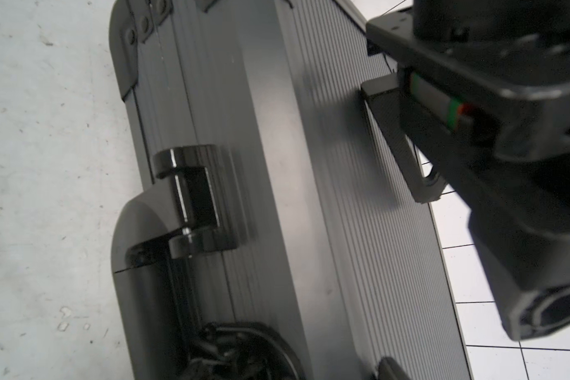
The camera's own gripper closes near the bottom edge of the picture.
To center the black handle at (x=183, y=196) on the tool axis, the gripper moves 0.04 meters left and 0.05 meters up.
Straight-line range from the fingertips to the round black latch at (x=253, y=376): 0.02 meters.
